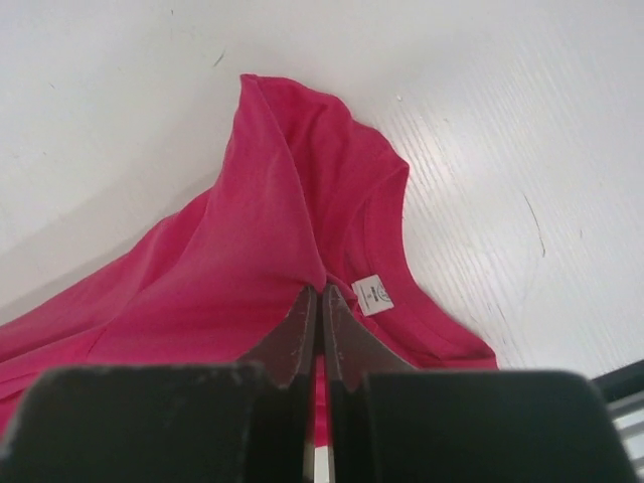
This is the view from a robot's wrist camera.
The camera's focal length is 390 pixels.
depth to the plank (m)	not in view
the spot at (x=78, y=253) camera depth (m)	0.323
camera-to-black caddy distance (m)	no black caddy in view
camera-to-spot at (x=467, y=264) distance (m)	0.292
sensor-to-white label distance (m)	0.277
